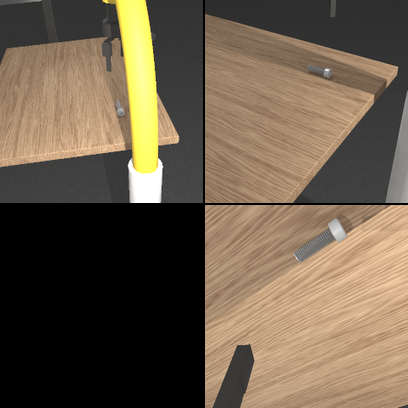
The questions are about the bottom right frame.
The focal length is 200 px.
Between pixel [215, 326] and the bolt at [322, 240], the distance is 9.1 in.
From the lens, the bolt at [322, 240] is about 9.3 in away.
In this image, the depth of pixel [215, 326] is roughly 13.5 in.
